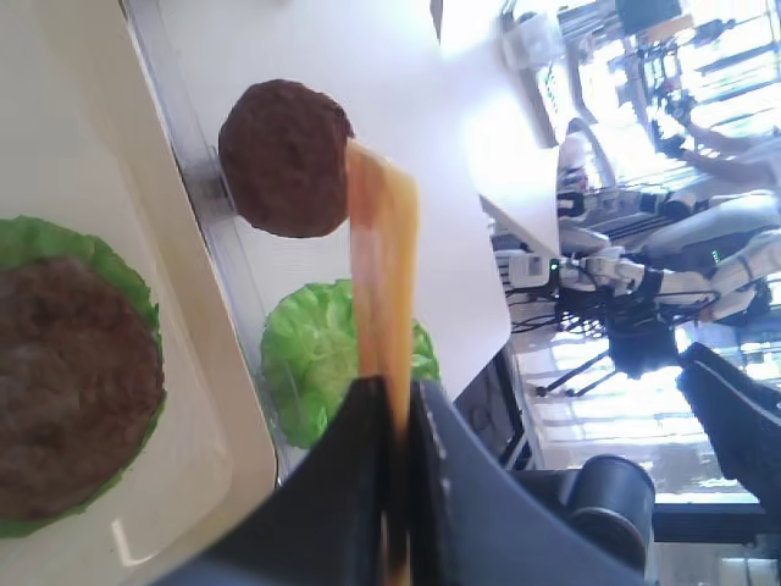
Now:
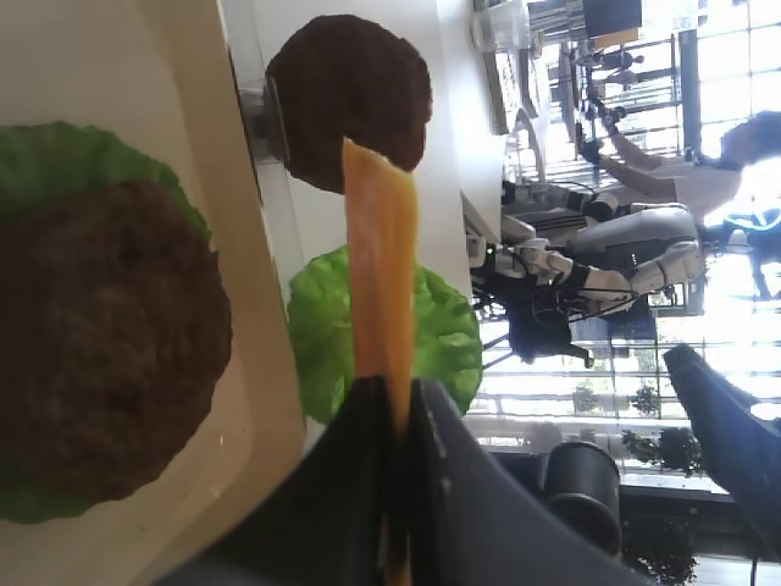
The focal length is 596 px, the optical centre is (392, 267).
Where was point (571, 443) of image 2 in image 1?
[602, 457]
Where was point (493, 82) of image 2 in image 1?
[535, 97]
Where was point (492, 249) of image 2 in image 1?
[556, 265]
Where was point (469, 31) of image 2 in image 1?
[498, 53]
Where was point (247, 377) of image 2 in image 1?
[219, 412]
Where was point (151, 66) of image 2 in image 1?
[98, 154]
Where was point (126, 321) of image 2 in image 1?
[43, 373]
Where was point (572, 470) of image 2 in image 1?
[599, 484]
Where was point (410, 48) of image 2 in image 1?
[327, 100]
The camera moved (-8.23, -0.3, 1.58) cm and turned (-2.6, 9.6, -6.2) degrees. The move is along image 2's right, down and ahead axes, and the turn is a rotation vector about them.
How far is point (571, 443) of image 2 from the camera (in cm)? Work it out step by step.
Match in image 1: (602, 457)
Lens distortion: small
Without the rotation = (602, 457) rotated by (2.6, -9.6, 6.2) degrees = (474, 436)
Disparity in x = 474 - 571 = -97 px
Pixels from centre = 474 - 392 = 82 px
Depth = (focal length * move right - pixels from centre * move ahead) / disparity = (596 * (-8.23) - 82 * 1.58) / (-97) = (-4905.08 - 129.56) / (-97) = -5034.64 / (-97) = 51.9 cm
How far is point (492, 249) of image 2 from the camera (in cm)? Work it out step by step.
Match in image 1: (556, 265)
Lens distortion: small
Without the rotation = (556, 265) rotated by (2.6, -9.6, 6.2) degrees = (453, 250)
Disparity in x = 453 - 492 = -39 px
Pixels from centre = 453 - 392 = 61 px
Depth = (focal length * move right - pixels from centre * move ahead) / disparity = (596 * (-8.23) - 61 * 1.58) / (-39) = (-4905.08 - 96.38) / (-39) = -5001.46 / (-39) = 128.2 cm
